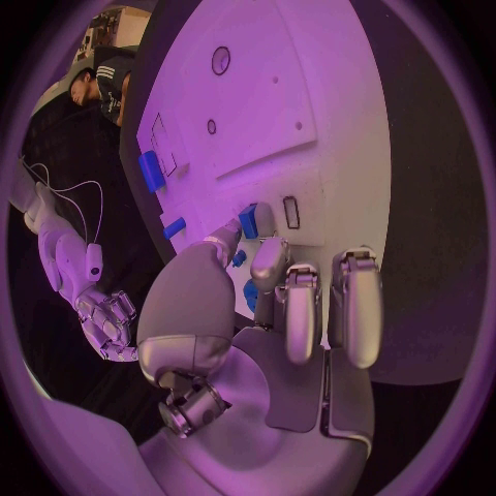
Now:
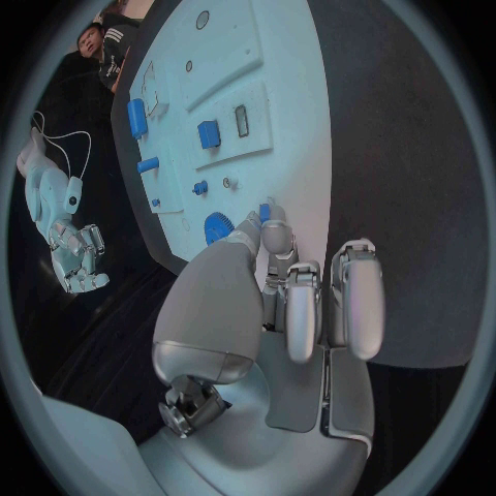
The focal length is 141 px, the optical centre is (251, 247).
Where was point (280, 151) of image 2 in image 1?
[332, 246]
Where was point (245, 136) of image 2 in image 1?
[295, 229]
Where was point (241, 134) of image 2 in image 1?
[290, 226]
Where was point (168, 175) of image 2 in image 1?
[199, 237]
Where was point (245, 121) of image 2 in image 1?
[296, 214]
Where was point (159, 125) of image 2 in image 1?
[180, 183]
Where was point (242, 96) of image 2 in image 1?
[292, 186]
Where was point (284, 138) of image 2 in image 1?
[338, 235]
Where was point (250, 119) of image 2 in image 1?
[302, 213]
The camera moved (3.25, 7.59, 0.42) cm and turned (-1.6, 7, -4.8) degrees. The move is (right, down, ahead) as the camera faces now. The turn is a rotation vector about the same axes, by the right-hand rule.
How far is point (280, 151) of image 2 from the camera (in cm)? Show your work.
Match in image 1: (332, 246)
Lens distortion: too large to triangulate
Depth by eye ≈ 12.2 cm
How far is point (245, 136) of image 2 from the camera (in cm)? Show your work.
Match in image 1: (295, 229)
Lens distortion: too large to triangulate
Depth by eye ≈ 12.6 cm
